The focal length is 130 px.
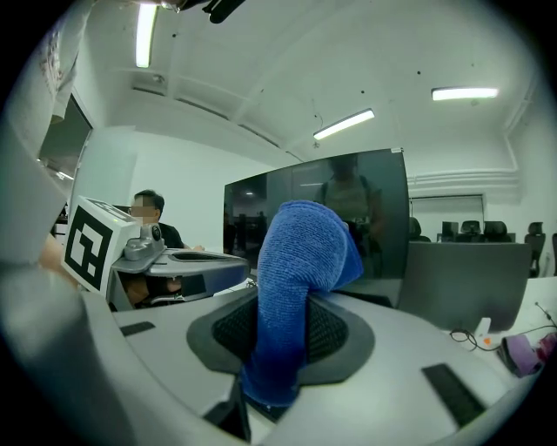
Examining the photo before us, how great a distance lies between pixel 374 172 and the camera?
237mm

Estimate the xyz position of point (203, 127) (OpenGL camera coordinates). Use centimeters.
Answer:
(-148.7, 181.4, -196.9)

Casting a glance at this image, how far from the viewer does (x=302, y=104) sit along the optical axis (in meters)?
2.007

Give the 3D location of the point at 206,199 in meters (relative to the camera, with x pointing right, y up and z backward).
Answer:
(-1.258, 0.383, -2.034)

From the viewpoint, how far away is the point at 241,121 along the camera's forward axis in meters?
2.479

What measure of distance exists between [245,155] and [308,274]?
2966mm

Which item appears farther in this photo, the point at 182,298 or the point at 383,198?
the point at 383,198

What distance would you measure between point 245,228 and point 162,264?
35.6 centimetres

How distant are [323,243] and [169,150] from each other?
2.691 meters

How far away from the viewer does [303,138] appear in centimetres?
279.9

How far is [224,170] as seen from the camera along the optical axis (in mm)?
2246

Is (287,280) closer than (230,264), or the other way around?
(287,280)

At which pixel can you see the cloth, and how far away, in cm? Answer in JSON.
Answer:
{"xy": [298, 288], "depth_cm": 7.4}

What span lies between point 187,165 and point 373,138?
12.656ft

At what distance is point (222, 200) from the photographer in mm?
2203

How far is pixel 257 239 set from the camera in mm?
423

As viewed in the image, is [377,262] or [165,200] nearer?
[377,262]

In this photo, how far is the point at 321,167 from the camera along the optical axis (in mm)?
305
